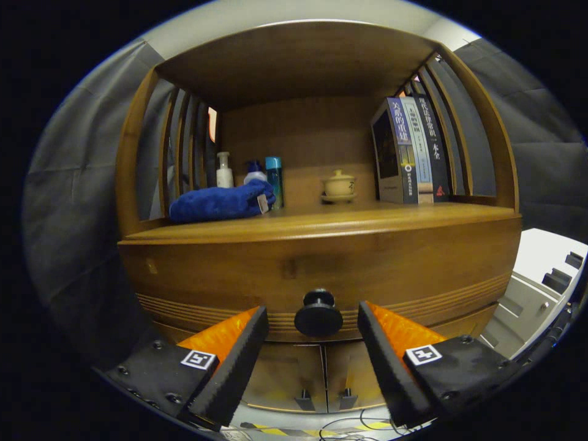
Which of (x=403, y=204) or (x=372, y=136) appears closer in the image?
(x=403, y=204)

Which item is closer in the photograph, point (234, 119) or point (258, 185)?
point (258, 185)

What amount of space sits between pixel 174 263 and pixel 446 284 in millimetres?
324

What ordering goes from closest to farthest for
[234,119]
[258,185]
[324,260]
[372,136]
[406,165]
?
[324,260] < [406,165] < [258,185] < [372,136] < [234,119]

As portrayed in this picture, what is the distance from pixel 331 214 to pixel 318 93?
1.628 feet

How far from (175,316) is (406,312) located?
0.985 ft

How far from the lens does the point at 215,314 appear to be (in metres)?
0.20

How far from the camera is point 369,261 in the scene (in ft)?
0.58

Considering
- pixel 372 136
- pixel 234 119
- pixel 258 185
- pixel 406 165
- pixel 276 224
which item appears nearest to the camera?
pixel 276 224

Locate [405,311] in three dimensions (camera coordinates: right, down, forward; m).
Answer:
(0.121, 0.116, 0.176)

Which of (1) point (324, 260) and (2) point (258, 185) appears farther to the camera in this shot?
(2) point (258, 185)

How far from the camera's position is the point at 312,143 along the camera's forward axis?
0.54 m

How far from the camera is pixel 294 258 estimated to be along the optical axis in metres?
0.19

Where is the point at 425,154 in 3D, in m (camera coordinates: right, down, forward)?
(0.247, -0.149, 0.303)

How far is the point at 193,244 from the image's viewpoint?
20.6 cm

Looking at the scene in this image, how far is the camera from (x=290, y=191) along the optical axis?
0.56m

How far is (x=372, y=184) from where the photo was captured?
52.9cm

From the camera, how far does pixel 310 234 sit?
0.19 metres

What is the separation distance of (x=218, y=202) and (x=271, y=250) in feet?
0.58

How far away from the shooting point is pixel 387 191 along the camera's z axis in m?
0.42

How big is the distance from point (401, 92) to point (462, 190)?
0.42 meters

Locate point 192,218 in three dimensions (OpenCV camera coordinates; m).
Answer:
(-0.182, -0.006, 0.327)

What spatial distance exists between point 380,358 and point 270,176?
0.49m
